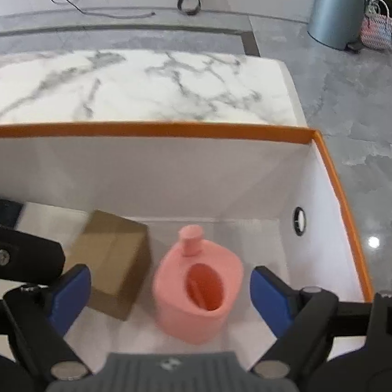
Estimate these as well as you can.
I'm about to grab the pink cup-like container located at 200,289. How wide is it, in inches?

My estimate is 2.1 in.

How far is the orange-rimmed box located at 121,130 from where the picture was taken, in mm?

I'd estimate 230 mm.

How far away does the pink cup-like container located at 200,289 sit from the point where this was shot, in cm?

Maybe 21.7 cm.

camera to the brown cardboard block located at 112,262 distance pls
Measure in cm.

It's about 22.8 cm away.

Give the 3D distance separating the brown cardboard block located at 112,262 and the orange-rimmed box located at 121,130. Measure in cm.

That's roughly 8.9 cm.

